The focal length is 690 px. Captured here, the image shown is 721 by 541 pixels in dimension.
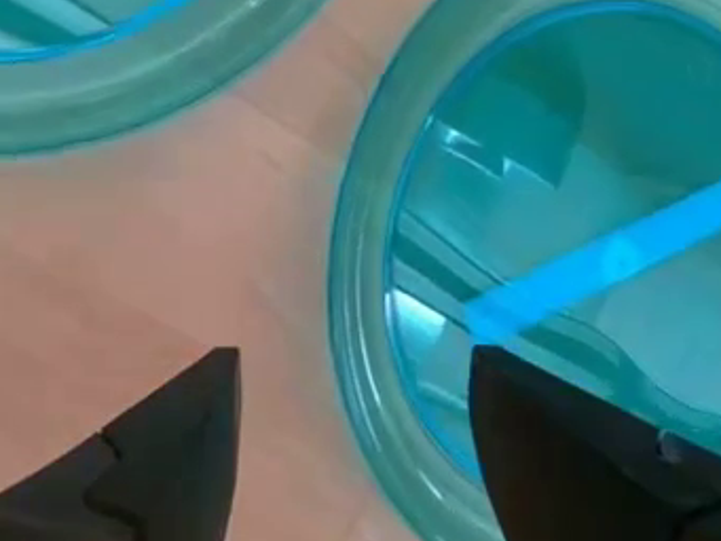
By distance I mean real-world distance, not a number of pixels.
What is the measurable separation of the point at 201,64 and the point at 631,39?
9.9 cm

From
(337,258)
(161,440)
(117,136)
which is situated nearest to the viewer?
(161,440)

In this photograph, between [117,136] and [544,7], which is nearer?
[117,136]

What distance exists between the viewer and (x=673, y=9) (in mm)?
165

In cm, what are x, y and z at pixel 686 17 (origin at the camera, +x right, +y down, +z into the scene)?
(7.5, -5.9, 16.7)

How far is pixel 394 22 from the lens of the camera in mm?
142

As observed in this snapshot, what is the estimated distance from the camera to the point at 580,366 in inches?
6.64

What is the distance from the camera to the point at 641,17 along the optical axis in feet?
0.533

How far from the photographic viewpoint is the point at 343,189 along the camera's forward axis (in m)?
0.142

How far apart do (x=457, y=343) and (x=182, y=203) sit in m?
0.068

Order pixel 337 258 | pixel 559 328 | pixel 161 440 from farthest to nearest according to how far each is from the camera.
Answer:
pixel 559 328 > pixel 337 258 > pixel 161 440

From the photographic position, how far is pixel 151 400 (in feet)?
0.268

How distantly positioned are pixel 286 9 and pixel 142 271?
58 millimetres

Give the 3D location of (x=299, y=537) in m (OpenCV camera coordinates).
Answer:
(-0.013, 0.057, 0.147)

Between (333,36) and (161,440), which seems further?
(333,36)

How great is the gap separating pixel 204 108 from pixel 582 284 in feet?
0.315

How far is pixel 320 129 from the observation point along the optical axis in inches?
5.47

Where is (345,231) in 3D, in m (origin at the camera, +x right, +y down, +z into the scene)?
(-0.003, -0.008, 0.143)

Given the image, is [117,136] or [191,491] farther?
[117,136]

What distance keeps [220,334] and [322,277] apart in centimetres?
2.4

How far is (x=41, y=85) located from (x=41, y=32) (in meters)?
0.010

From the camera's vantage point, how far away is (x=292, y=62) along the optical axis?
0.442 feet

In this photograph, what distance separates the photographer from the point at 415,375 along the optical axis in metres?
0.153
